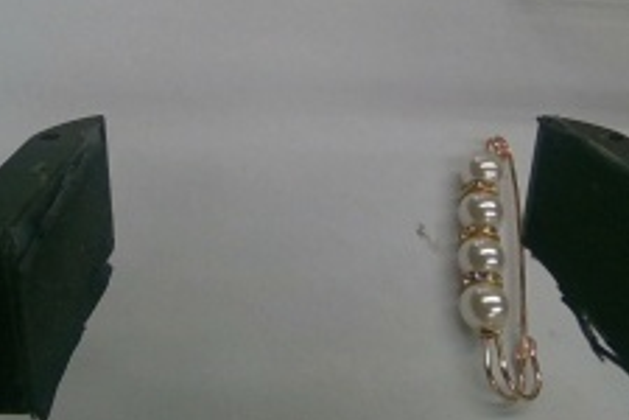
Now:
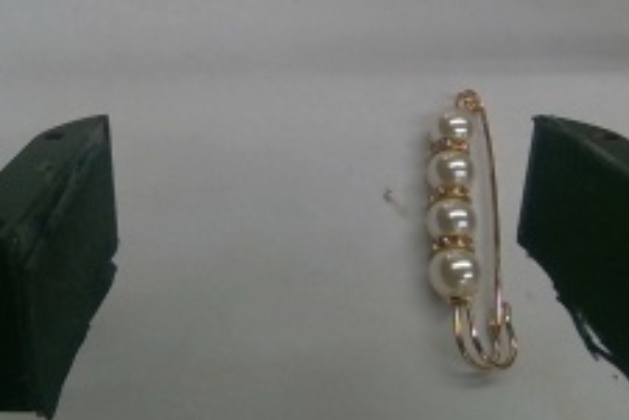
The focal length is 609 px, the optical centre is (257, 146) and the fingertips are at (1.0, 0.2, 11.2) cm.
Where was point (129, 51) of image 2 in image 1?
[181, 81]
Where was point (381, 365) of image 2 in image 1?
[413, 390]
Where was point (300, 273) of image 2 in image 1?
[337, 298]
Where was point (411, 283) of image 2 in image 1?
[442, 314]
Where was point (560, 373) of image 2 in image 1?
[582, 408]
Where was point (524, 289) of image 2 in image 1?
[547, 326]
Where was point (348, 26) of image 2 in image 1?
[383, 70]
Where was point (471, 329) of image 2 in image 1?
[499, 360]
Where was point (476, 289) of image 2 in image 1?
[504, 323]
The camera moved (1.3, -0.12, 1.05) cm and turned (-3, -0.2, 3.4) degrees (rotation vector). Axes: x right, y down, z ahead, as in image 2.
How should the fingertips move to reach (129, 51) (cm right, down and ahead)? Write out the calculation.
In image 1: (181, 81)
Lens distortion: small
Corrected for the turn = (181, 81) rotated by (3, 0.2, -3.4) degrees = (178, 53)
Parallax in x = 178 - 129 = 49 px
Pixels from centre = 178 - 257 = -79 px
Depth = (focal length * move right - pixels from centre * move ahead) / parallax = (609 * 1.3 - (-79) * 1.05) / 49 = (791.7 - (-82.95)) / 49 = 874.65 / 49 = 17.8 cm
Right of the camera = (x - centre x) * depth / focal length = (129 - 257) * 17.8 / 609 = -3.7 cm
Down from the camera = (y - centre y) * depth / focal length = (51 - 146) * 17.8 / 609 = -2.8 cm
Offset = (right, down, depth) - fingertips = (-3.7, -2.8, 17.8) - (1.0, 0.2, 11.2) = (-4.7, -3.0, 6.6) cm
Would closing now pinch that exact spot? no
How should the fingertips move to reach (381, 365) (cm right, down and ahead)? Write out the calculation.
In image 1: (413, 390)
Lens distortion: small
Corrected for the turn = (413, 390) rotated by (3, 0.2, -3.4) degrees = (425, 344)
Parallax in x = 425 - 381 = 44 px
Pixels from centre = 425 - 257 = 168 px
Depth = (focal length * move right - pixels from centre * move ahead) / parallax = (609 * 1.3 - 168 * 1.05) / 44 = (791.7 - 176.4) / 44 = 615.3 / 44 = 14.0 cm
Right of the camera = (x - centre x) * depth / focal length = (381 - 257) * 14.0 / 609 = 2.9 cm
Down from the camera = (y - centre y) * depth / focal length = (365 - 146) * 14.0 / 609 = 5.0 cm
Offset = (right, down, depth) - fingertips = (2.9, 5.0, 14.0) - (1.0, 0.2, 11.2) = (1.9, 4.8, 2.8) cm
Would closing now pinch that exact spot? no
